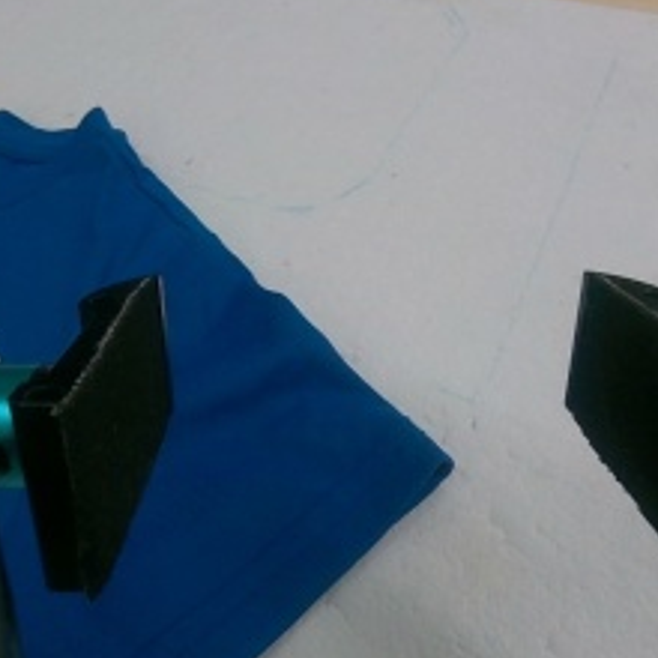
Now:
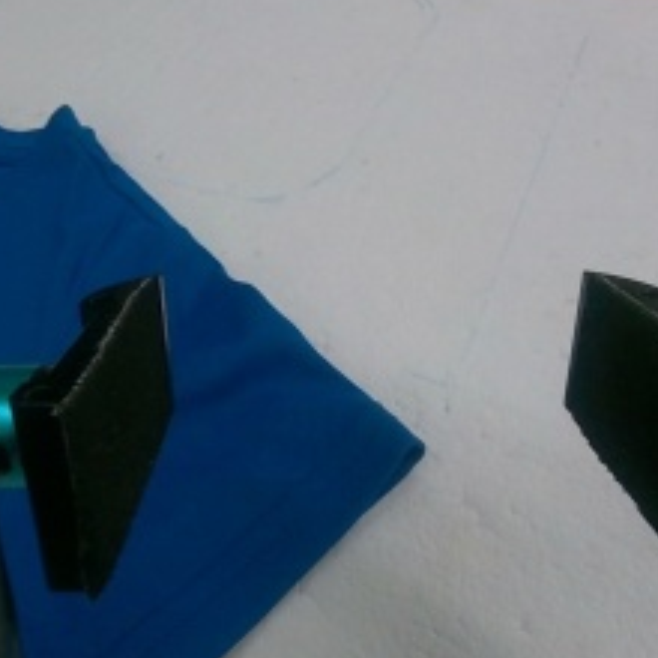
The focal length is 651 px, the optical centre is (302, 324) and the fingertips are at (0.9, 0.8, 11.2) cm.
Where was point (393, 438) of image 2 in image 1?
[422, 453]
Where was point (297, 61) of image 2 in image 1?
[327, 71]
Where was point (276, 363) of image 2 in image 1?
[305, 374]
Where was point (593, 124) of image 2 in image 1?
[622, 147]
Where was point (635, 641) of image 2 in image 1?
out of view
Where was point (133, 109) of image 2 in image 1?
[164, 113]
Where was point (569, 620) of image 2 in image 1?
[594, 642]
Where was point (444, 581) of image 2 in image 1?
[470, 598]
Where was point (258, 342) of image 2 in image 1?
[288, 352]
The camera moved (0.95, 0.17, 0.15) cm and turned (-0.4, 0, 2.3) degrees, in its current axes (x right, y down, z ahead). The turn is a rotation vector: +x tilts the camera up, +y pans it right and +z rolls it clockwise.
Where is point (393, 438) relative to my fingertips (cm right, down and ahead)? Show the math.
Same point in image 1: (422, 453)
Lens distortion: small
With the camera's turn undone = (422, 453) rotated by (0.4, 0, -2.3) degrees = (427, 443)
Disparity in x = 427 − 393 = 34 px
Pixels from centre = 427 − 302 = 125 px
Depth = (focal length × move right − pixels from centre × move ahead) ÷ disparity = (651 × 0.95 − 125 × 0.15) ÷ 34 = (618.45 − 18.75) ÷ 34 = 599.7 ÷ 34 = 17.6 cm
Right of the camera = (x − centre x) × depth ÷ focal length = (393 − 302) × 17.6 ÷ 651 = 2.5 cm
Down from the camera = (y − centre y) × depth ÷ focal length = (438 − 324) × 17.6 ÷ 651 = 3.1 cm
From the fingertips = (right, down, depth) − fingertips = (2.5, 3.1, 17.6) − (0.9, 0.8, 11.2) = (1.6, 2.3, 6.4) cm
Between the fingers? no
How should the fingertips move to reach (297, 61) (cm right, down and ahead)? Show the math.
Same point in image 1: (327, 71)
Lens distortion: small
With the camera's turn undone = (327, 71) rotated by (0.4, 0, -2.3) degrees = (317, 65)
Disparity in x = 317 − 297 = 20 px
Pixels from centre = 317 − 302 = 15 px
Depth = (focal length × move right − pixels from centre × move ahead) ÷ disparity = (651 × 0.95 − 15 × 0.15) ÷ 20 = (618.45 − 2.25) ÷ 20 = 616.2 ÷ 20 = 30.8 cm
Right of the camera = (x − centre x) × depth ÷ focal length = (297 − 302) × 30.8 ÷ 651 = -0.2 cm
Down from the camera = (y − centre y) × depth ÷ focal length = (61 − 324) × 30.8 ÷ 651 = -12.4 cm
From the fingertips = (right, down, depth) − fingertips = (-0.2, -12.4, 30.8) − (0.9, 0.8, 11.2) = (-1.1, -13.2, 19.6) cm
Between the fingers? no
